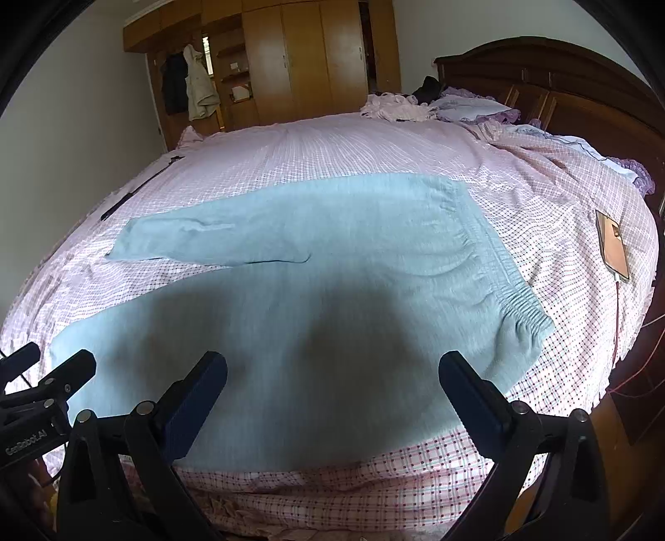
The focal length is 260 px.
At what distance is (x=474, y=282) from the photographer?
8.57 inches

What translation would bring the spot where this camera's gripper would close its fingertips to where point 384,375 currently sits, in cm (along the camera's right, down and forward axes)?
(3.4, 3.2, 4.2)

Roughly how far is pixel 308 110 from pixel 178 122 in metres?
1.654

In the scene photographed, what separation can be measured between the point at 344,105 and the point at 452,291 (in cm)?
263.7

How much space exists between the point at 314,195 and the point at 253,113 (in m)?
2.600

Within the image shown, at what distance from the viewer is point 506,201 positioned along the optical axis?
30.9 centimetres

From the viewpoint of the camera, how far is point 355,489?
0.412ft

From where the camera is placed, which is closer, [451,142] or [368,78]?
[451,142]

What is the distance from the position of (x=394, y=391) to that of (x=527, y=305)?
150mm

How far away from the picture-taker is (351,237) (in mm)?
275

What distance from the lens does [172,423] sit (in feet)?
0.182

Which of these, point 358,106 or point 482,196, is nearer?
point 482,196

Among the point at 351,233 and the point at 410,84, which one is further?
the point at 410,84

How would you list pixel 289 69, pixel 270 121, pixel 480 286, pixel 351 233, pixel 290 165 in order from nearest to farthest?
pixel 480 286, pixel 351 233, pixel 290 165, pixel 289 69, pixel 270 121

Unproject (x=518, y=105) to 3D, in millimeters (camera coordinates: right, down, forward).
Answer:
(861, -817, 746)

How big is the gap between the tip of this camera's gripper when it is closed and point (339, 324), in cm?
7.4

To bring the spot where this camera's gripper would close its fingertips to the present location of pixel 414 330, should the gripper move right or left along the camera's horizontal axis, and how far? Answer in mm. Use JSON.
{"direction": "right", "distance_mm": 62}

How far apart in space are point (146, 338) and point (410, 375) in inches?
9.59

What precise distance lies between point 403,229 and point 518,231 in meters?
0.153

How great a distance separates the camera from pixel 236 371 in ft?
0.606

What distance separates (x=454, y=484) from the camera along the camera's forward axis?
10.9 centimetres

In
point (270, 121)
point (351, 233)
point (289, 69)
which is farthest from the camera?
point (270, 121)

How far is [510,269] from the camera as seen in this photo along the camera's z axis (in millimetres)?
219

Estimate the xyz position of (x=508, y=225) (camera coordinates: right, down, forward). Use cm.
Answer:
(22.2, -7.0, 26.8)

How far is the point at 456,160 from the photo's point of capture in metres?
0.472

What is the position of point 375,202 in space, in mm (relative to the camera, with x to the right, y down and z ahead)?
(55, -106, 336)

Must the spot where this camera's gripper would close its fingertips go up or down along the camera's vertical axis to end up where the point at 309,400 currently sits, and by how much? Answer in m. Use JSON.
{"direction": "down", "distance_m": 0.049}
